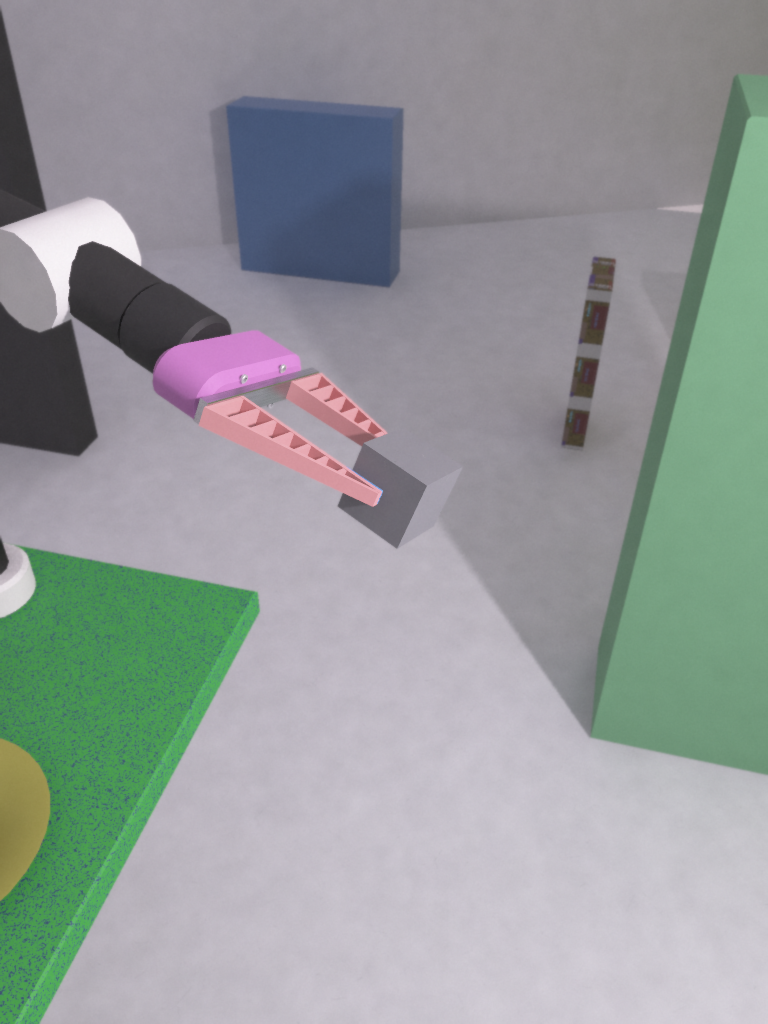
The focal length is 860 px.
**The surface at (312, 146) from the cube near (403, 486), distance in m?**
roughly 3.26 m

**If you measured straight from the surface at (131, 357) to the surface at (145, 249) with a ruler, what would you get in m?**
~3.72 m

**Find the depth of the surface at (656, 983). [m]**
The camera is 1.40 m from the surface at (656, 983).

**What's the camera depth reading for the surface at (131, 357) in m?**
0.48 m or so.

